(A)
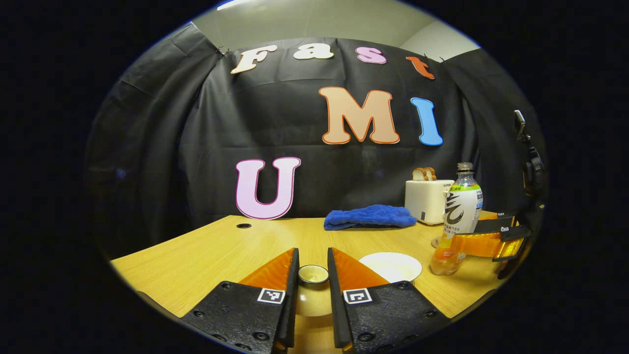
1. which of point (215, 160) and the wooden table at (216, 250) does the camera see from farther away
Point (215, 160)
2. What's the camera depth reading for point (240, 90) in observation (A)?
717 mm
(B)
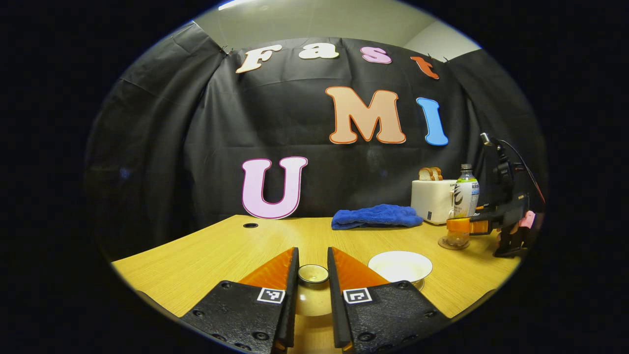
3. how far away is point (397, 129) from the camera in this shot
665 mm
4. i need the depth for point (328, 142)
714 mm
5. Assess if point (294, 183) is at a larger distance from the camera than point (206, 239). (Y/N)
Y
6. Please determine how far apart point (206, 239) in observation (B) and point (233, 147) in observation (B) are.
557 mm
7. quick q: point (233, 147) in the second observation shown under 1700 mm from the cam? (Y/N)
Y
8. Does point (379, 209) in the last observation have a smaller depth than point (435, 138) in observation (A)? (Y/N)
Y
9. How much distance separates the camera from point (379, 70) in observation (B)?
644 mm
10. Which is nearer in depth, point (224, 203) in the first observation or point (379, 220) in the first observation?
Point (379, 220) in the first observation
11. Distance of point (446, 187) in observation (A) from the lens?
415 mm
